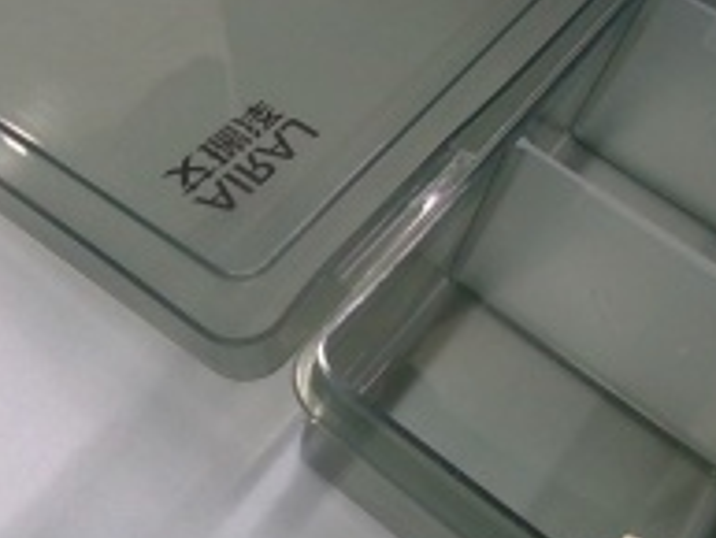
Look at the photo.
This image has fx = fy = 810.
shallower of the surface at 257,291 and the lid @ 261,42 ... the surface at 257,291
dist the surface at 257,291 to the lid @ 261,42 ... 64 millimeters
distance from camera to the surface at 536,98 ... 131 millimeters
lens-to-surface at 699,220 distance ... 175 millimeters
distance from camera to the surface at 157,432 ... 135 millimeters
